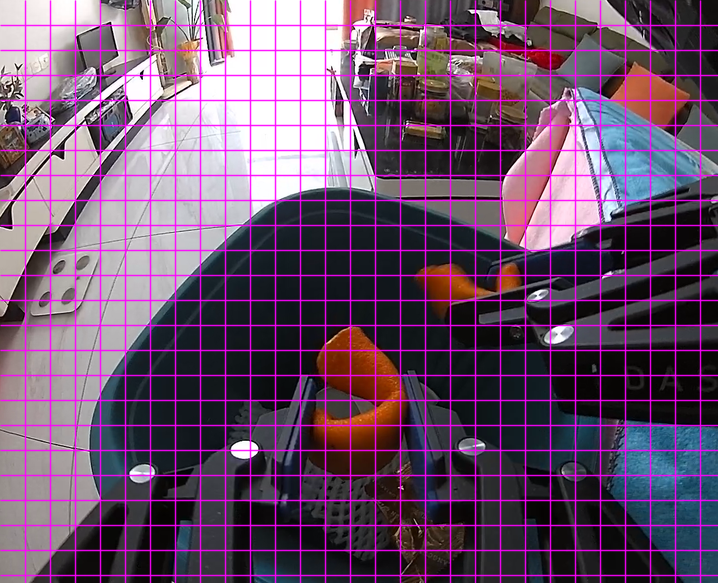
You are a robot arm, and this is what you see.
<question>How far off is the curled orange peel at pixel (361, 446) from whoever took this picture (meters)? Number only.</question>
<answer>0.084</answer>
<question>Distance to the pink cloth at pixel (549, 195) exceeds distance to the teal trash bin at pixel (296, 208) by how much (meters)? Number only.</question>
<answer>0.145</answer>
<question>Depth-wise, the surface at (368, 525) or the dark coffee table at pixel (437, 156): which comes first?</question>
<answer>surface at (368, 525)</answer>
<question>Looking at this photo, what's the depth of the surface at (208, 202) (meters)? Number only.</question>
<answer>1.264</answer>
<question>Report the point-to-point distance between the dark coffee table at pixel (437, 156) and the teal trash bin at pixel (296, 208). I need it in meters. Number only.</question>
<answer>0.654</answer>
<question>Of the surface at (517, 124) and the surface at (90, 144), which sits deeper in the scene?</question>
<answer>surface at (90, 144)</answer>
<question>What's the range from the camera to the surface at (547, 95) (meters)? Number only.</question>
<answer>1.403</answer>
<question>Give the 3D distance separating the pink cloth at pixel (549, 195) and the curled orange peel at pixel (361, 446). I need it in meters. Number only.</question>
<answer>0.345</answer>
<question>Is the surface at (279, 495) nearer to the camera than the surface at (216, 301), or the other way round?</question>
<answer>surface at (279, 495)</answer>
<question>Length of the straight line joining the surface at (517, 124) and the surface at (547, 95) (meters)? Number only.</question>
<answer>1.068</answer>
